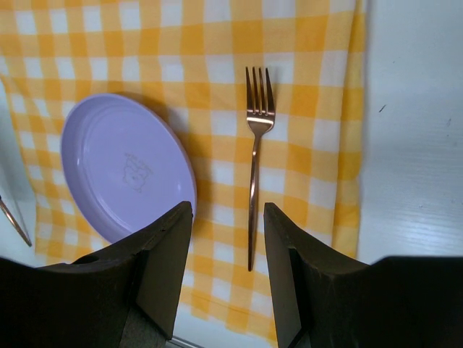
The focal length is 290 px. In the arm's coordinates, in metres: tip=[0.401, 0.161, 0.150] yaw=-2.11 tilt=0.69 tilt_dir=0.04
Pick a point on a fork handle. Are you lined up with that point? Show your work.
Fork handle: pixel (255, 164)
Going straight down, the gripper lands at: (290, 154)
Error right in the picture ≈ -0.033 m
Error up in the picture ≈ -0.013 m
Picture right, in the arm's axes = (cos(yaw), sin(yaw)) = (cos(-2.11), sin(-2.11)) = (-0.513, -0.858)
Picture up, in the arm's axes = (-sin(yaw), cos(yaw)) = (0.858, -0.513)
Move = error right × picture right + error up × picture up = -0.033 × (-0.513, -0.858) + (-0.013) × (0.858, -0.513) = (0.006, 0.035) m
New position = tip + move = (0.401, 0.161) + (0.006, 0.035) = (0.407, 0.196) m
Length of the move = √(0.006² + 0.035²) = 0.036 m
Lined up (within 0.02 m)? 0.036 ≥ 0.02, so no
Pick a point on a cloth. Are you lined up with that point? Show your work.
Cloth: pixel (176, 56)
Going straight down, the gripper lands at: (290, 154)
Error right in the picture ≈ -0.113 m
Error up in the picture ≈ 0.087 m
Picture right, in the arm's axes = (cos(yaw), sin(yaw)) = (cos(-2.11), sin(-2.11)) = (-0.513, -0.858)
Picture up, in the arm's axes = (-sin(yaw), cos(yaw)) = (0.858, -0.513)
Move = error right × picture right + error up × picture up = -0.113 × (-0.513, -0.858) + 0.087 × (0.858, -0.513) = (0.133, 0.052) m
New position = tip + move = (0.401, 0.161) + (0.133, 0.052) = (0.534, 0.213) m
Length of the move = √(0.133² + 0.052²) = 0.143 m
Lined up (within 0.02 m)? 0.143 ≥ 0.02, so no
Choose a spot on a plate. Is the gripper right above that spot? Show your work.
Plate: pixel (127, 167)
Going straight down, the gripper lands at: (290, 154)
Error right in the picture ≈ -0.199 m
Error up in the picture ≈ -0.035 m
Picture right, in the arm's axes = (cos(yaw), sin(yaw)) = (cos(-2.11), sin(-2.11)) = (-0.513, -0.858)
Picture up, in the arm's axes = (-sin(yaw), cos(yaw)) = (0.858, -0.513)
Move = error right × picture right + error up × picture up = -0.199 × (-0.513, -0.858) + (-0.035) × (0.858, -0.513) = (0.072, 0.189) m
New position = tip + move = (0.401, 0.161) + (0.072, 0.189) = (0.473, 0.350) m
Length of the move = √(0.072² + 0.189²) = 0.202 m
Lined up (within 0.02 m)? 0.202 ≥ 0.02, so no
